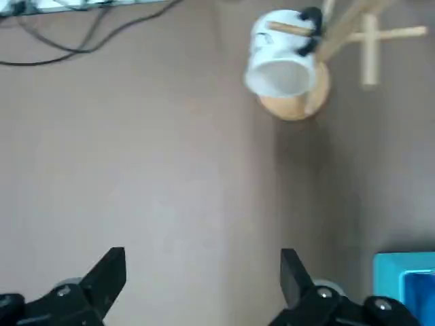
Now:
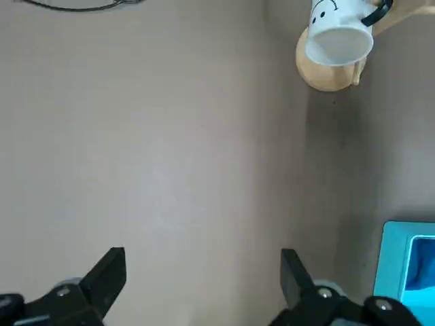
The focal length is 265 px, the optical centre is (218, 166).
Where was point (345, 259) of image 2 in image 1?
hidden
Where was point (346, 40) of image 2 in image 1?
[286, 72]
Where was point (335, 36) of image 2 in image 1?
[273, 69]
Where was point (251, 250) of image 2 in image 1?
[230, 296]
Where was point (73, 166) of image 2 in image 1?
[35, 219]
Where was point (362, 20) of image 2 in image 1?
[297, 50]
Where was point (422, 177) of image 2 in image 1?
[407, 202]
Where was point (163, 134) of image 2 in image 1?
[126, 178]
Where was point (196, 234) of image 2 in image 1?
[168, 283]
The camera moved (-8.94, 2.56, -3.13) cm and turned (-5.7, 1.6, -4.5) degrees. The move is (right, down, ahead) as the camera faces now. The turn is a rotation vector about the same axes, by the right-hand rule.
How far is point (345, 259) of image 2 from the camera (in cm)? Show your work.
Same point in image 1: hidden, so can't triangulate
Estimated depth ≈ 63.9 cm
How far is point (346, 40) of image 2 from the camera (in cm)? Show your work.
Same point in image 1: (286, 72)
Lens distortion: small
Without the rotation = (286, 72) rotated by (5.7, -1.6, 4.5) degrees = (289, 48)
Parallax in x = 289 − 346 = -57 px
Pixels from centre = 289 − 218 = 71 px
Depth = (focal length × move right − pixels from centre × move ahead) ÷ parallax = (265 × (-8.94) − 71 × (-3.13)) ÷ (-57) = (-2369.1 − (-222.23)) ÷ (-57) = -2146.87 ÷ (-57) = 37.7 cm
